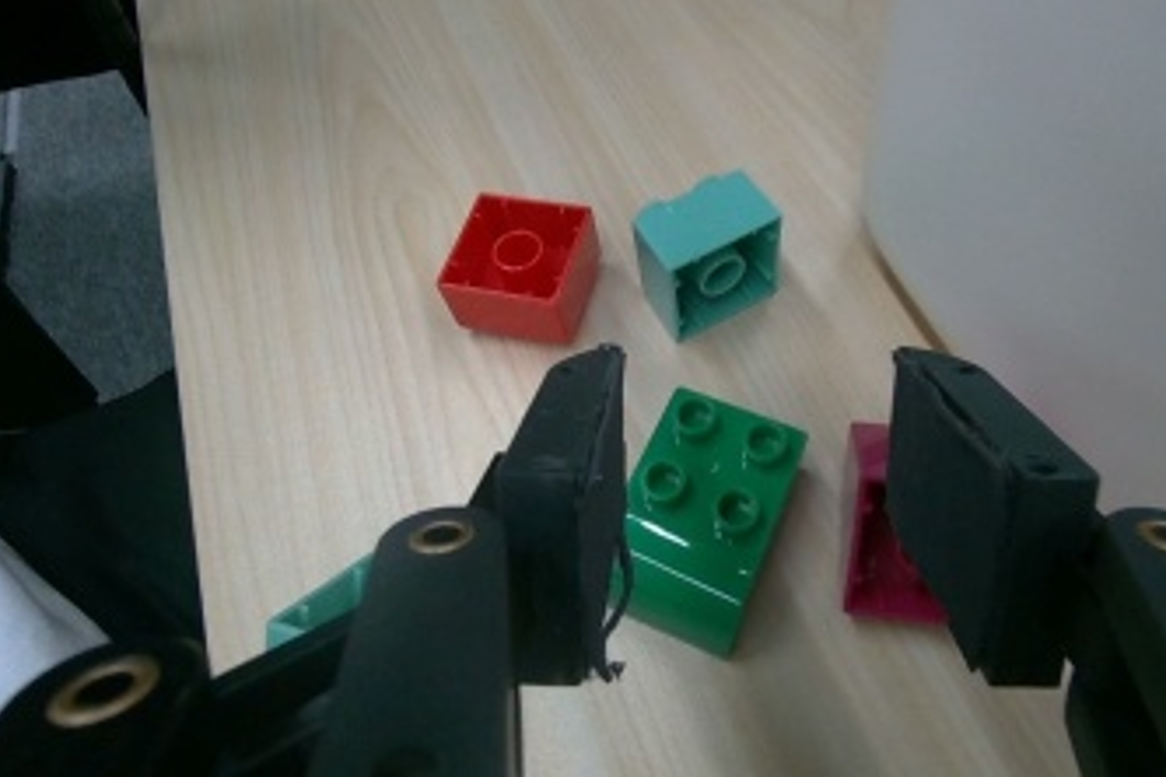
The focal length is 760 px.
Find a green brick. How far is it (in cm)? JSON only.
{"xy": [712, 516], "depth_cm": 15.5}
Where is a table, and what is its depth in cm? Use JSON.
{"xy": [334, 148], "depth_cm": 24.6}
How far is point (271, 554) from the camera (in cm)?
17.6
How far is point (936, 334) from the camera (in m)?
0.199
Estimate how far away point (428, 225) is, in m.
0.226
